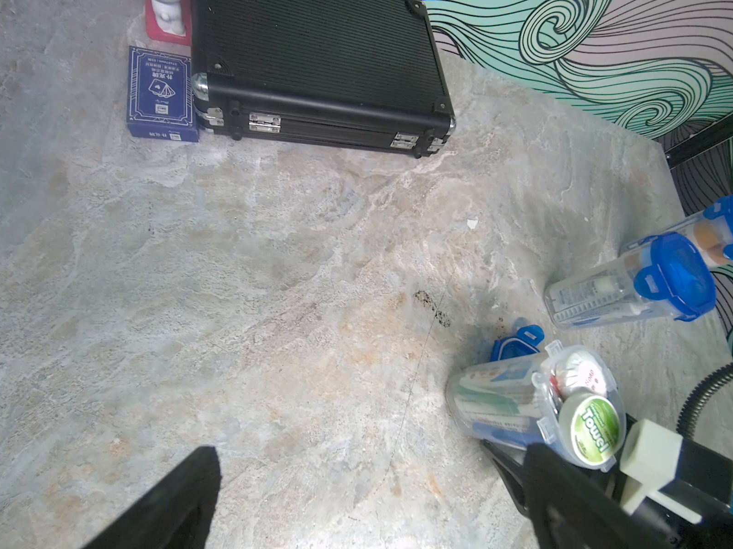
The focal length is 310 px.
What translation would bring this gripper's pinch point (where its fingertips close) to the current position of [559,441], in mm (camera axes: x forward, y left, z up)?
(122, -137, -60)

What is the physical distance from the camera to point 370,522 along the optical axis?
0.282 m

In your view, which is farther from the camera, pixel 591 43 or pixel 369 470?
pixel 591 43

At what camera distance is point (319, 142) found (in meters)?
0.380

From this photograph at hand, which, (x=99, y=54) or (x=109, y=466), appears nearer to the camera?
(x=109, y=466)

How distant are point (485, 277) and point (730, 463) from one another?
0.256m

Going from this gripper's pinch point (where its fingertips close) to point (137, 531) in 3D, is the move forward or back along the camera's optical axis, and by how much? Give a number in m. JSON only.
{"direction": "back", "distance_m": 0.032}

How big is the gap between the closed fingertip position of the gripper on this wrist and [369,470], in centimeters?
23.7

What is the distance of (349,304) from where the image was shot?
1.114ft

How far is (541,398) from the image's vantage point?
0.732ft

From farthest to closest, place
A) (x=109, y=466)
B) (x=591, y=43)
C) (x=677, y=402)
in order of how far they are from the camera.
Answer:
(x=591, y=43) → (x=677, y=402) → (x=109, y=466)

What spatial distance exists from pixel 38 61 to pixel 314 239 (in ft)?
1.034

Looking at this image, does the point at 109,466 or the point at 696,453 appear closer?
the point at 696,453

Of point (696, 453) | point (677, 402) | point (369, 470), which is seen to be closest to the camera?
point (696, 453)

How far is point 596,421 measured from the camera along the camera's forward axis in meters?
0.214

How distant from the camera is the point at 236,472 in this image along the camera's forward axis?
26.2 cm

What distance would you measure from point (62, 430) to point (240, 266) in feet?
0.584

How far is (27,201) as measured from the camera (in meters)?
0.277

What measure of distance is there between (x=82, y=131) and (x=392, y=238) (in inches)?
13.04

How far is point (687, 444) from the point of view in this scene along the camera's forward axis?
7.62 inches

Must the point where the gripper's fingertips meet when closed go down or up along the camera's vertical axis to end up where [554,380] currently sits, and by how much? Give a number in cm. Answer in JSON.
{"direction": "down", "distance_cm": 2.3}

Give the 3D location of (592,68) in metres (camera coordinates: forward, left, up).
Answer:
(0.563, -0.412, 0.351)

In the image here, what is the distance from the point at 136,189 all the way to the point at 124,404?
189mm

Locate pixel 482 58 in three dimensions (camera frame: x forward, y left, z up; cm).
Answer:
(55.8, -21.0, 36.4)

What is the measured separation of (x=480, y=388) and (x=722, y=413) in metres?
0.531

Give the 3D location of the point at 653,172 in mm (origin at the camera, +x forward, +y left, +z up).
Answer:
(639, -602, 200)

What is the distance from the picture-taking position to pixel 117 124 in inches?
12.62
